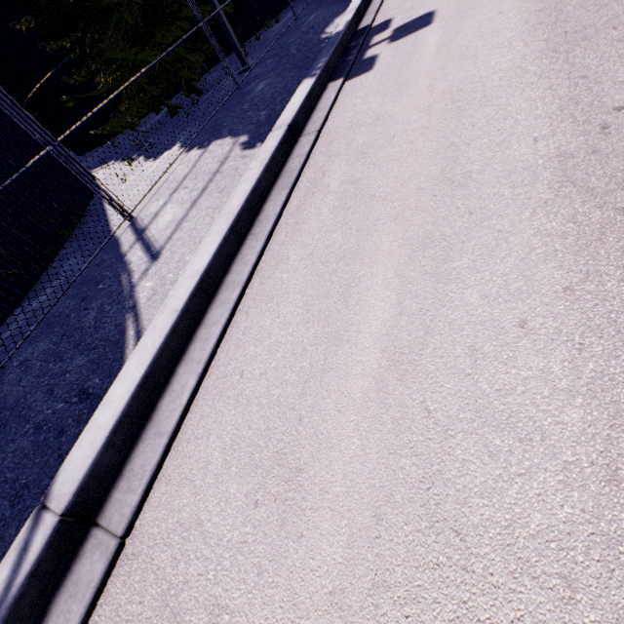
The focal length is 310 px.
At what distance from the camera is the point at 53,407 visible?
349 cm

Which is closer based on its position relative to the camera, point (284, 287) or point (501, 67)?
point (284, 287)

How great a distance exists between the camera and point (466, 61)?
3.85 meters

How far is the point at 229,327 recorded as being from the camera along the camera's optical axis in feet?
9.57

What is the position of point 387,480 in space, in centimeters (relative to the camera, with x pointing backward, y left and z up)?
(-161, -39, -87)

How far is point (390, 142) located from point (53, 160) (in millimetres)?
9232

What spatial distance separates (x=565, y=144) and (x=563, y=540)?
263cm

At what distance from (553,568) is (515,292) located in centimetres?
134

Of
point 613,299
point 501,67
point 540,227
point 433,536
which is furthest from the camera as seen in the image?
point 501,67

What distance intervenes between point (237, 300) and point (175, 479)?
1548 mm

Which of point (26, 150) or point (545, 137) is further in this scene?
point (26, 150)

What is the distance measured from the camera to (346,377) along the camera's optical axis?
2057mm

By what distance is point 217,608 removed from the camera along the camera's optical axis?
1615 mm

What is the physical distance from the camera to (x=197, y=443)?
7.54 feet

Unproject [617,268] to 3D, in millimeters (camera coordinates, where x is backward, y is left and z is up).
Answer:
(-1700, -1666, 236)

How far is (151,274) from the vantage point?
4.55 meters

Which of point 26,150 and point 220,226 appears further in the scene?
point 26,150

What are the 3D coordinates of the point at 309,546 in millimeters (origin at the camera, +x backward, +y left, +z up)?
(-1593, 12, -1197)

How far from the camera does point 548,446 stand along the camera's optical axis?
1.40 m

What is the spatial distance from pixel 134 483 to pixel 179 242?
11.6 ft

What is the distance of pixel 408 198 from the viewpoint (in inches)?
112

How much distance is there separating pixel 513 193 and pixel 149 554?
3502 mm

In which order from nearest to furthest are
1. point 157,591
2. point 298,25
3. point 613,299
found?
point 613,299 < point 157,591 < point 298,25
